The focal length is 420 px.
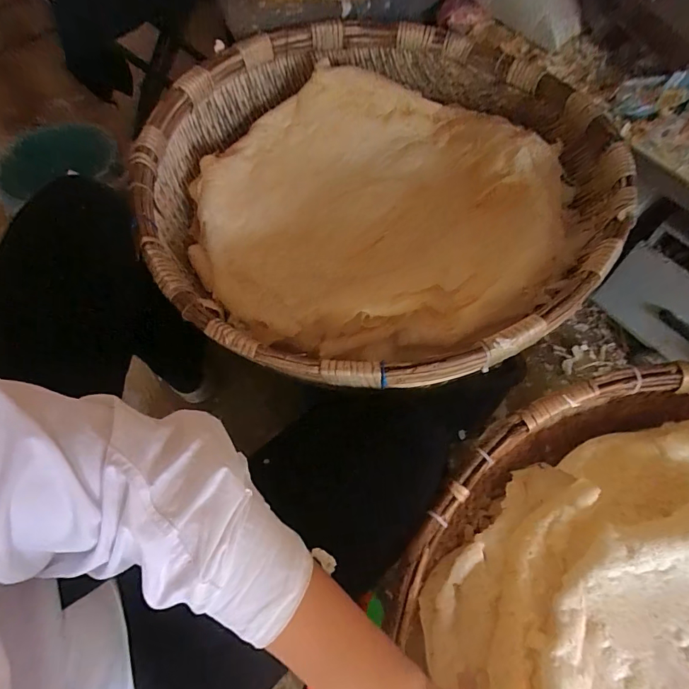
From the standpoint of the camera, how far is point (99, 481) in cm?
22.9

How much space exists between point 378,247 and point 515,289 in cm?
23.7

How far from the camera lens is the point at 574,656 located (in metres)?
0.378

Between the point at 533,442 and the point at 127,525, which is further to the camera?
the point at 533,442

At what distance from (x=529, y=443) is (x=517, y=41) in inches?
27.98

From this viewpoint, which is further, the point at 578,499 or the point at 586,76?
the point at 586,76

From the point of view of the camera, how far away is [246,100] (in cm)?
80.5

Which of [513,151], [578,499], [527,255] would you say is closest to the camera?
[578,499]

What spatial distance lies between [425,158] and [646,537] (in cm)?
65.5

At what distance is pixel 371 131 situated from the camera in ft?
2.596

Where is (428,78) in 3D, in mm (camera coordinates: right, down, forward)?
(172, -548, 861)

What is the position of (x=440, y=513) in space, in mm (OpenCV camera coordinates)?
(93, 165, 407)

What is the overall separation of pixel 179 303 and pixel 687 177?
0.770 m

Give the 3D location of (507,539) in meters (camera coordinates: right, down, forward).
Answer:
(0.173, 0.207, 0.444)

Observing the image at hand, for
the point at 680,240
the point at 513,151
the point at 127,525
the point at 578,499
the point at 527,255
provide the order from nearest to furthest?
1. the point at 127,525
2. the point at 578,499
3. the point at 527,255
4. the point at 513,151
5. the point at 680,240

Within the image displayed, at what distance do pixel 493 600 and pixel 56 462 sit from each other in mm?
416

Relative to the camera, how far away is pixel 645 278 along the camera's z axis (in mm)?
820

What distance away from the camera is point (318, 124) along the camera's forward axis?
0.787 meters

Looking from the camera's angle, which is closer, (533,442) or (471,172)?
(533,442)

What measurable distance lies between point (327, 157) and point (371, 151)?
0.085 meters

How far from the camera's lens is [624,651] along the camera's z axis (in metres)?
0.383

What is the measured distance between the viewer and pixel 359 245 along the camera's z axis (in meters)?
0.705

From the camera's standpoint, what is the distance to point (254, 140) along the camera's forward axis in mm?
763
